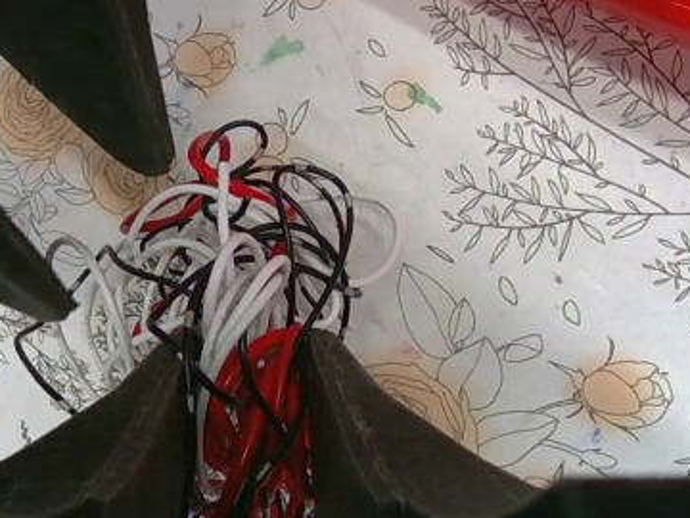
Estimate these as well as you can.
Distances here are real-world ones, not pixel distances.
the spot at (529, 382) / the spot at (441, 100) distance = 7.4 centimetres
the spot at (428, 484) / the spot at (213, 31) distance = 16.8 centimetres
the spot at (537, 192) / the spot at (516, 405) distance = 5.2 centimetres
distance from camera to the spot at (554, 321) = 18.9 centimetres
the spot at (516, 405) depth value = 19.0 centimetres
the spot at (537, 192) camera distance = 19.1 centimetres
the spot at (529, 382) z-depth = 19.0 centimetres
